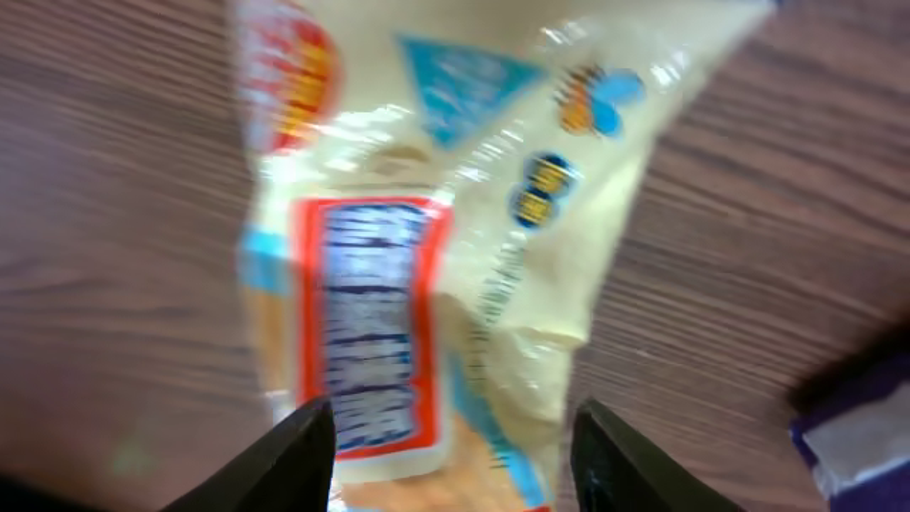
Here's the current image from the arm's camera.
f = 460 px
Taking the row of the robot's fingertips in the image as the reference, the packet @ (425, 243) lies above it.
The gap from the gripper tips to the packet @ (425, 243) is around 5.3 cm.
